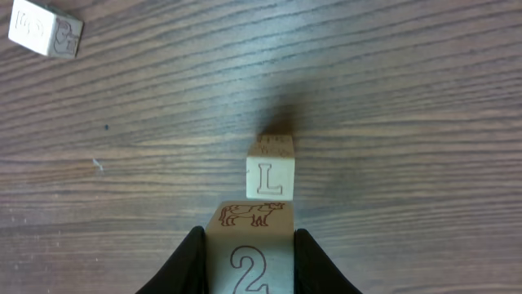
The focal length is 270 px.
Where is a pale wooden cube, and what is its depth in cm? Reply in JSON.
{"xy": [271, 158], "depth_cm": 16.2}
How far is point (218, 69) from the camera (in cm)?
20.9
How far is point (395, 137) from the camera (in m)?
0.212
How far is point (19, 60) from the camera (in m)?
0.220
